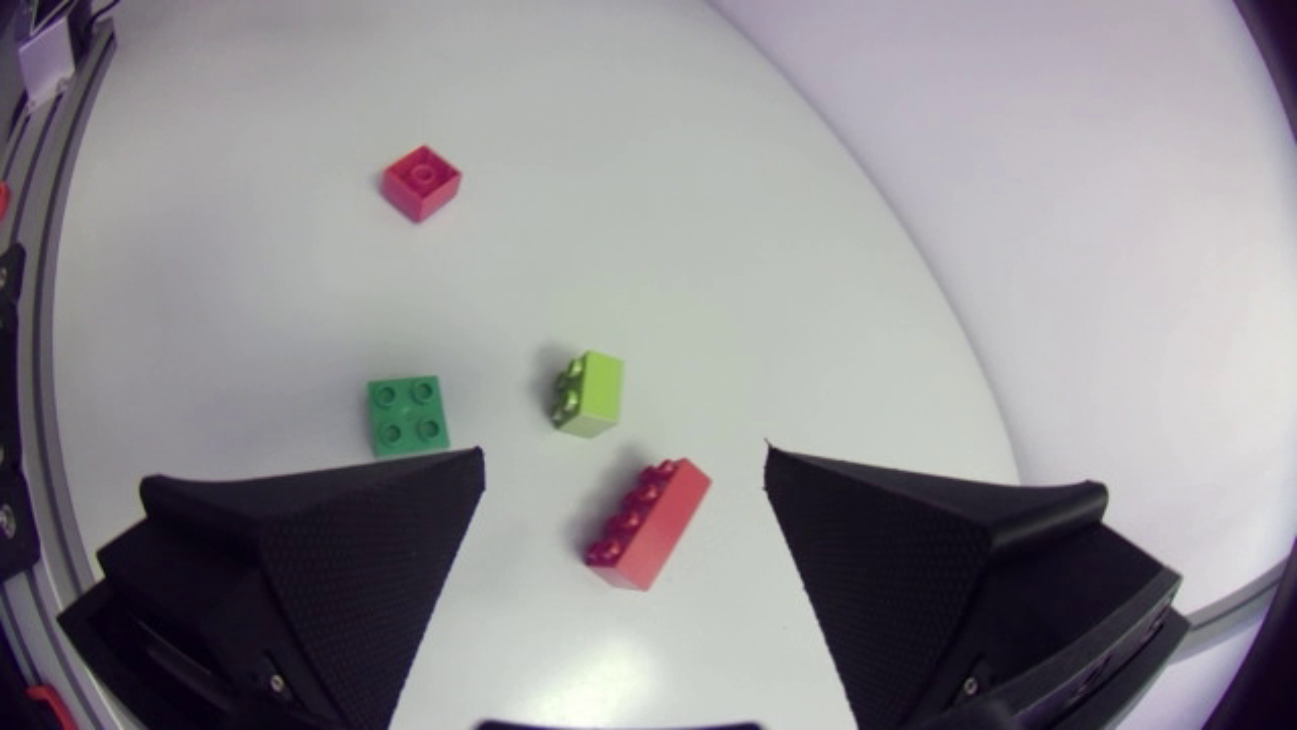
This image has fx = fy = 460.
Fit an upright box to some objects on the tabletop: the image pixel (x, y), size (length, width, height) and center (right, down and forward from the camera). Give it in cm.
1. red toy brick: [633, 548]; [6.4, 2.9, 3.1]; [-0.4, 7.4, 20.4] cm
2. lime green toy brick: [588, 390]; [3.2, 2.4, 3.2]; [-3.1, 1.6, 21.4] cm
3. red toy brick: [418, 183]; [3.8, 3.4, 2.2]; [-12.3, -9.5, 21.3] cm

